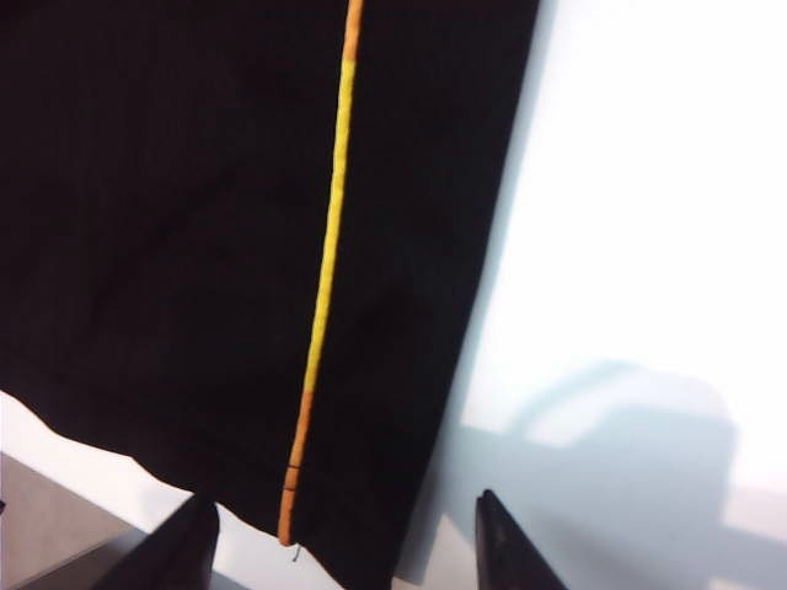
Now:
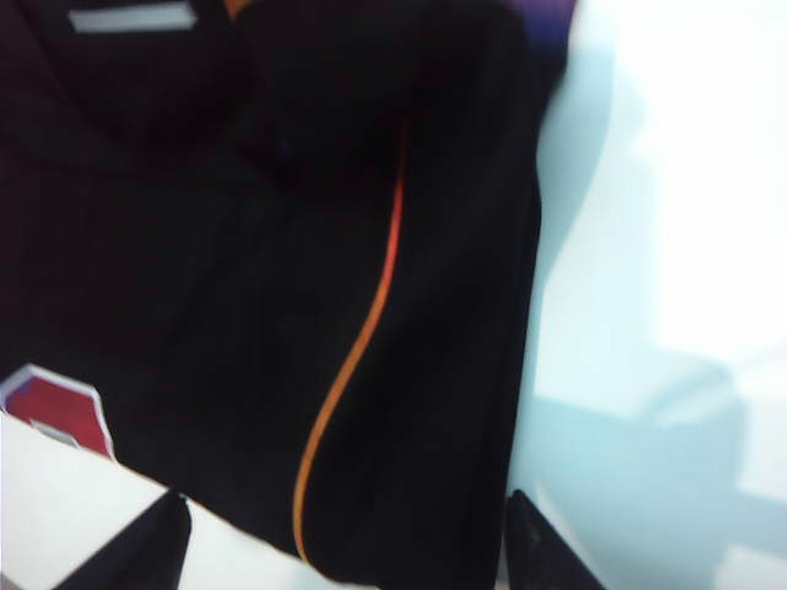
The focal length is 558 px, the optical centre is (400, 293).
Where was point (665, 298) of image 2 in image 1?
out of view
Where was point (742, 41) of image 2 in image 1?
out of view
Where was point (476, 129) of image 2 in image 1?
out of view
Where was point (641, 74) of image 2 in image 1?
out of view
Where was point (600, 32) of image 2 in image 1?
out of view
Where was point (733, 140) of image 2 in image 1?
out of view
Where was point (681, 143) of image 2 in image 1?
out of view
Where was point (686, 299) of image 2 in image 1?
out of view
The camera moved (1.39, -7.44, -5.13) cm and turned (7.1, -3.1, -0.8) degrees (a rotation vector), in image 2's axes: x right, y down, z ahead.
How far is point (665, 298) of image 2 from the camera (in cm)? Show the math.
Same point in image 1: out of view, so can't triangulate
Estimated depth ≈ 13.5 cm
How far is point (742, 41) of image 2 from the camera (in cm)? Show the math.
Same point in image 1: out of view, so can't triangulate
Estimated depth ≈ 12.5 cm
